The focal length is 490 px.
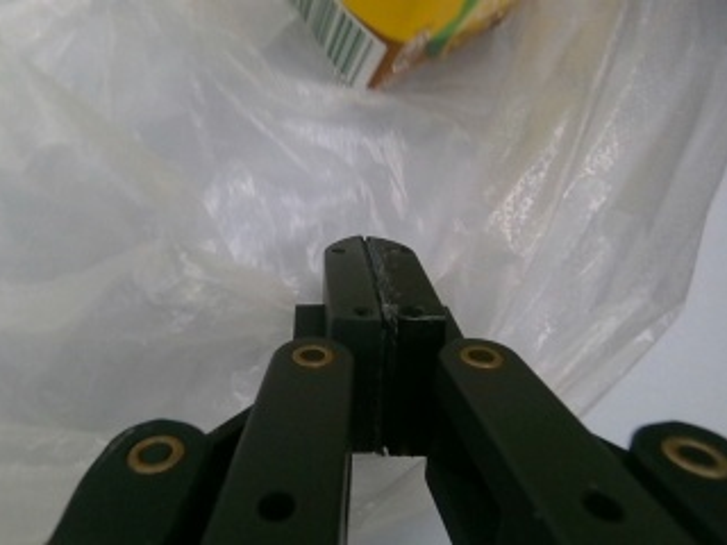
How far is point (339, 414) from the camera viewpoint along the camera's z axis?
0.06 meters

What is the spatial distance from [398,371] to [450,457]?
0.01 m

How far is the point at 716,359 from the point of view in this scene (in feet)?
0.59

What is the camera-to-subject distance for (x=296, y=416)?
0.198 feet

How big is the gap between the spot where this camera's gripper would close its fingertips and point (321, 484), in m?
0.06

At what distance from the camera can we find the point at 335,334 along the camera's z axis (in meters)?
0.08

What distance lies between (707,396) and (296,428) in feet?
0.56

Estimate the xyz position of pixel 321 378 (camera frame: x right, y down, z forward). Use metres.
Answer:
(-0.006, 0.015, 0.068)

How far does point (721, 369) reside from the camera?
0.18 m

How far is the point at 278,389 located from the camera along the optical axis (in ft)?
0.21

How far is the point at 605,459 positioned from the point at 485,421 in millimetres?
13

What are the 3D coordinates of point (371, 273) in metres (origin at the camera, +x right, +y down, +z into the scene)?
(0.001, 0.000, 0.094)

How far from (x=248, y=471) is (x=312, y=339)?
0.03 metres

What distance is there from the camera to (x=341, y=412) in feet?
0.20

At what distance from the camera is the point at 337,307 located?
8.3 centimetres

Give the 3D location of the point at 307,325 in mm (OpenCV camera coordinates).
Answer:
(-10, 10, 90)

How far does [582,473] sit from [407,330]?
1.33 inches

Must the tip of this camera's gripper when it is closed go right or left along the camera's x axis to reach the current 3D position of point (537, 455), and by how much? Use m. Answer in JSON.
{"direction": "right", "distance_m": 0.020}

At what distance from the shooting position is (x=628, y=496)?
0.05 metres

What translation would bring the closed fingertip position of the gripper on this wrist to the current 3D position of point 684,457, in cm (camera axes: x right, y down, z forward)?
(3.8, 1.9, -5.2)
